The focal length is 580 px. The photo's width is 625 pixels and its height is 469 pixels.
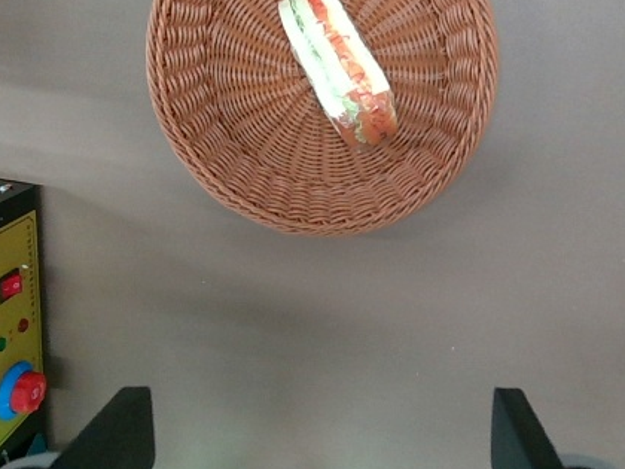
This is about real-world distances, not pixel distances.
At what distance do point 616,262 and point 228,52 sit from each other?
1.407ft

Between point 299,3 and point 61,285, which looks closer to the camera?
point 299,3

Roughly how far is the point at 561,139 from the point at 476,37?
13.9 centimetres

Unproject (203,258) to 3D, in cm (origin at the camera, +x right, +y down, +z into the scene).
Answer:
(-11.2, 2.4, 61.9)

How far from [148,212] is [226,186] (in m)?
0.124

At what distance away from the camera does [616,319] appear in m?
0.577

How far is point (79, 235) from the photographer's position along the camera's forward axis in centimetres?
63.0

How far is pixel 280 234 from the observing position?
1.959 feet

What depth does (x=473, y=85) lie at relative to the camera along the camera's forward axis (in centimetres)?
47.2

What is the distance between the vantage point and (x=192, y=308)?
64.4 cm

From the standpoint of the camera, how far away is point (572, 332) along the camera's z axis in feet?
1.935

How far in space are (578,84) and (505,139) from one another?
81mm

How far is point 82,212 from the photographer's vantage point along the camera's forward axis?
2.033ft

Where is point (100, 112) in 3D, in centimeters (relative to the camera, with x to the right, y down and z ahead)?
(-20.4, -11.9, 57.7)

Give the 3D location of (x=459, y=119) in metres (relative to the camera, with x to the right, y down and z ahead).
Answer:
(0.128, -0.100, 0.490)

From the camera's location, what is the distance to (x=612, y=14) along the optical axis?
1.553 ft

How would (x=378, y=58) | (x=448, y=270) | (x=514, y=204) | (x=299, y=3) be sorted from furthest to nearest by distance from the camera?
(x=448, y=270) → (x=514, y=204) → (x=378, y=58) → (x=299, y=3)

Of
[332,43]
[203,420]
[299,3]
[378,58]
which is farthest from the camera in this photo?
[203,420]

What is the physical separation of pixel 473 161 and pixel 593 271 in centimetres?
17.0

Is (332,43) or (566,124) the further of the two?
(566,124)

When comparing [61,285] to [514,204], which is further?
[61,285]

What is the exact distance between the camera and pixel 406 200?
50.8cm

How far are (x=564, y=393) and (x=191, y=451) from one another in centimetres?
44.0
